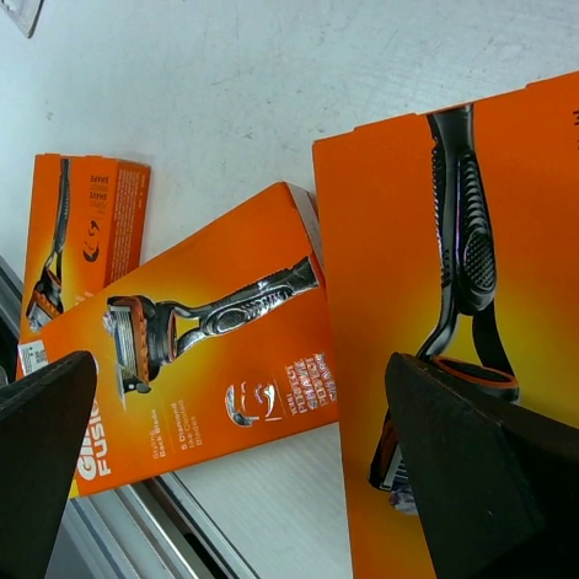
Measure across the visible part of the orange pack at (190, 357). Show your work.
Real span ~ 9.8 cm
Endpoints: (159, 255), (220, 455)
Span in the image = sqrt((220 - 159)**2 + (455 - 255)**2) = 209 px
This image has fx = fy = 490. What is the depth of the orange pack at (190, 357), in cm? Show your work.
Depth = focal length * real span / span in the image = 490 * 9.8 / 209 = 23.0 cm
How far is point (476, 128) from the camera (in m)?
0.143
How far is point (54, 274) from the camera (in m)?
0.326
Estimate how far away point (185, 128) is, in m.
0.276
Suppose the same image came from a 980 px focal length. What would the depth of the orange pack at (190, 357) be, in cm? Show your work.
Depth = focal length * real span / span in the image = 980 * 9.8 / 209 = 46.0 cm
